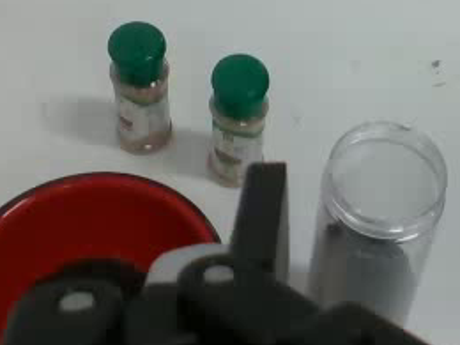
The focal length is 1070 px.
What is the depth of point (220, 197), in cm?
73.1
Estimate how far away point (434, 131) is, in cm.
78.1
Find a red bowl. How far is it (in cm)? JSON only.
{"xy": [101, 223], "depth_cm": 67.3}
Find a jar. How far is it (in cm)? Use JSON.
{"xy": [137, 46], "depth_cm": 67.4}
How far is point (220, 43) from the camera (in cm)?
81.4
